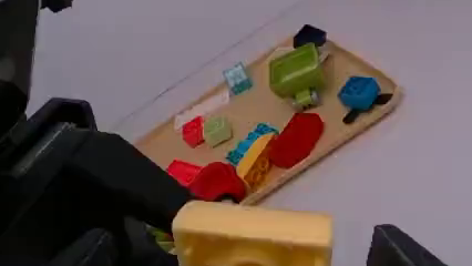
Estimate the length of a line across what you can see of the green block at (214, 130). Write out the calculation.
Real size ≈ 3.7 cm
Edge pixels: (203, 135), (229, 125)
Size in the image = √((229 - 203)² + (135 - 125)²) = 28 px
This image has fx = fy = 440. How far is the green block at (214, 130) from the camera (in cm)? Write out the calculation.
Distance from the camera = focal length × real size / size in the image = 440 × 3.7 / 28 = 58.1 cm
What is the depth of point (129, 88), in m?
0.79
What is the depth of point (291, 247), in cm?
8.6
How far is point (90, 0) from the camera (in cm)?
71.2
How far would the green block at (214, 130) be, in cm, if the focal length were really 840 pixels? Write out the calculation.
Distance from the camera = focal length × real size / size in the image = 840 × 3.7 / 28 = 111.0 cm
